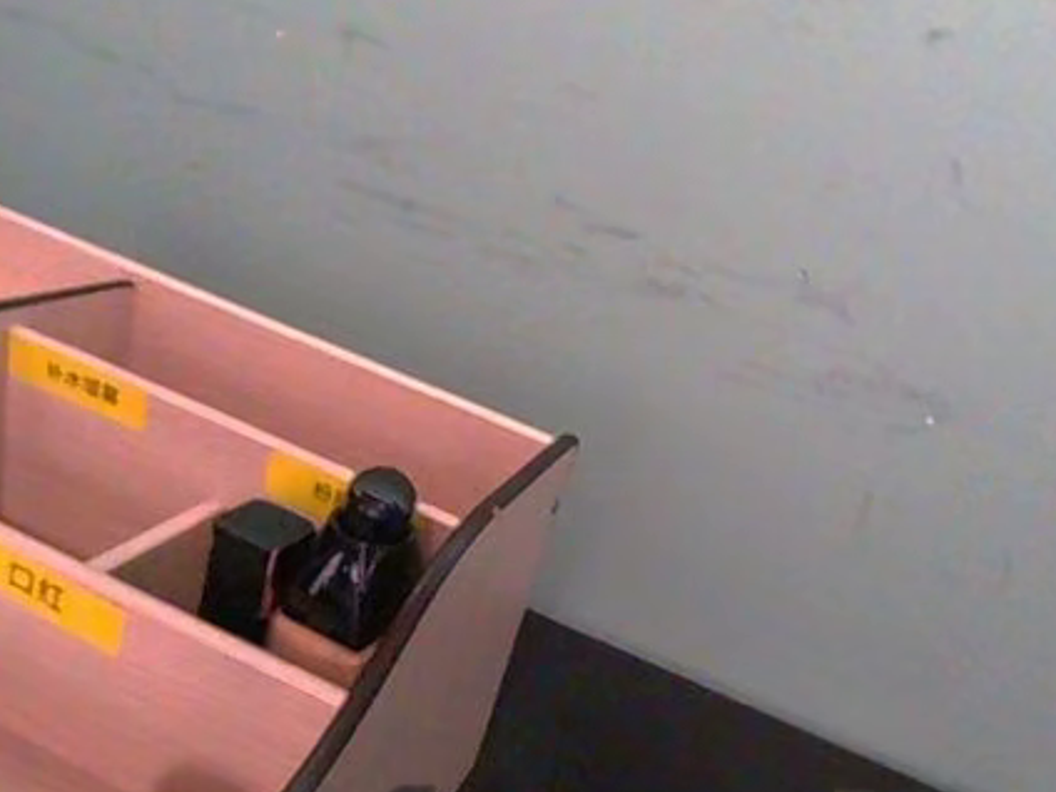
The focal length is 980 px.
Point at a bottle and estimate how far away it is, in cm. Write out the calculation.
Position in the image: (354, 581)
Opposite edges: (318, 633), (413, 487)
Size in the image = sqrt((413 - 318)**2 + (633 - 487)**2) = 174 px
Physical size ~ 4.2 cm
Distance from the camera = focal length * physical size / size in the image = 980 * 4.2 / 174 = 23.7 cm
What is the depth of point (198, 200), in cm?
45.9
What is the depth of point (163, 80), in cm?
44.3
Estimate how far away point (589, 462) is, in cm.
44.6
